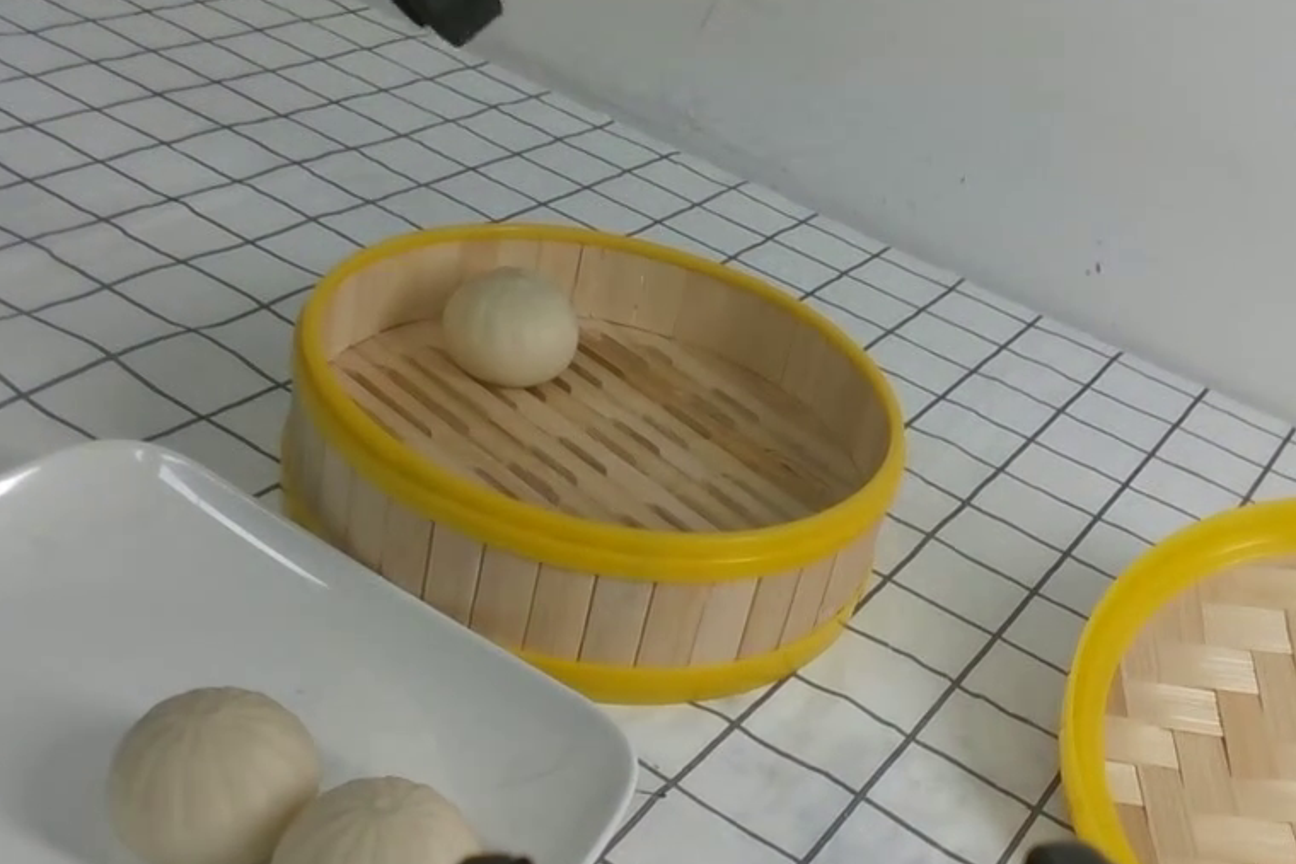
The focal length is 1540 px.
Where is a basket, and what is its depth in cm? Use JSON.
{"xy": [481, 506], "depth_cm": 47.3}
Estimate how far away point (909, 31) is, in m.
0.82
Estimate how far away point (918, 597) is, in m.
0.59
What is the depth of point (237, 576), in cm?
50.4
